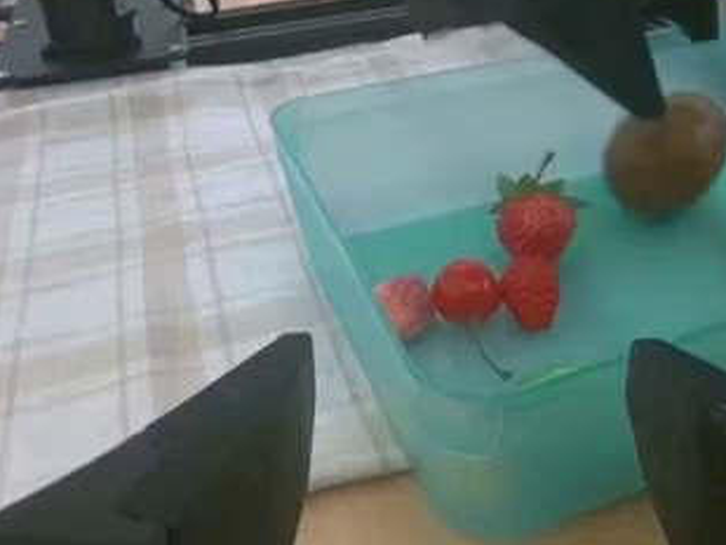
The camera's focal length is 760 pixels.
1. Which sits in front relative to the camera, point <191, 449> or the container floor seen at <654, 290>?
Point <191, 449>.
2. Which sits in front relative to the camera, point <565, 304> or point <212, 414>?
Point <212, 414>.
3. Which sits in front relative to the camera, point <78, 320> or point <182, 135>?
Point <78, 320>.
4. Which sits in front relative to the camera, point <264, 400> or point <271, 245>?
Point <264, 400>.
